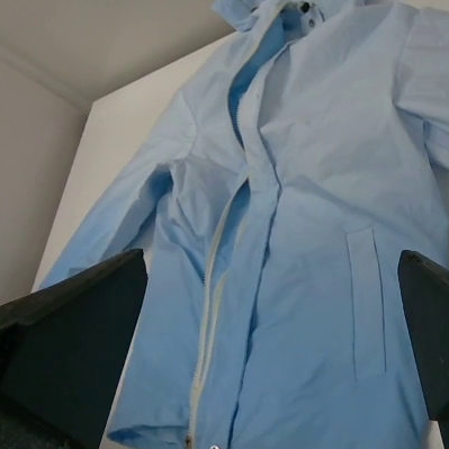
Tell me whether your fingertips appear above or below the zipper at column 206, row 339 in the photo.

above

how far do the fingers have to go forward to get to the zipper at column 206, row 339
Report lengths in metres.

0.133

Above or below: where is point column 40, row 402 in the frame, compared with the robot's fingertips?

below

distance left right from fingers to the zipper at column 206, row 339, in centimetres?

left by 9.2

